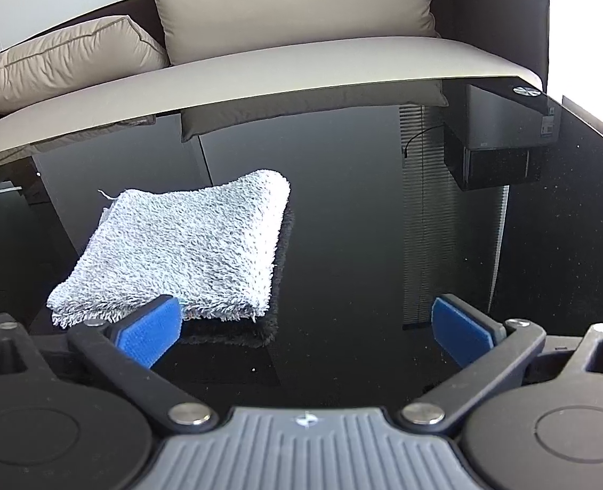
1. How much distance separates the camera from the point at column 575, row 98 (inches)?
The camera is 51.6 inches from the point at column 575, row 98.
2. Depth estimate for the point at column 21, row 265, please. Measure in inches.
I'd say 11.5 inches.
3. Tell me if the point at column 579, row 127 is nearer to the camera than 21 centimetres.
no
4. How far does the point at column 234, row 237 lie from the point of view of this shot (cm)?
23.9 centimetres or so.
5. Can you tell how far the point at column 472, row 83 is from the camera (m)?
Its depth is about 0.478 metres.
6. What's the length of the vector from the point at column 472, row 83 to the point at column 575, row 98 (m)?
They're about 1.307 metres apart.
